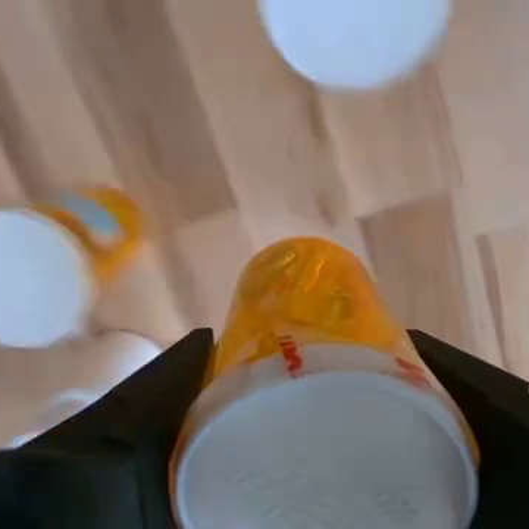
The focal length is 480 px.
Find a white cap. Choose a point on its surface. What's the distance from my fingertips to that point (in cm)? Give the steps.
Where the fingertips would meet: at (314, 347), depth ≈ 10.9 cm
White cap: at (353, 43), depth ≈ 11.5 cm
Forward = object depth - fingertip depth = 11.5 - 10.9 = 0.6 cm
Right of the fingertips ≈ 1.0 cm
Down from the fingertips ≈ -7.2 cm
Distance = sqrt(forward^2 + right^2 + down^2) = sqrt(0.6^2 + 1.0^2 + (-7.2)^2) = 7.3 cm
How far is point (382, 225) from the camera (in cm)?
19.4
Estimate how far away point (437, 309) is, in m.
0.204
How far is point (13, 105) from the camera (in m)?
0.192
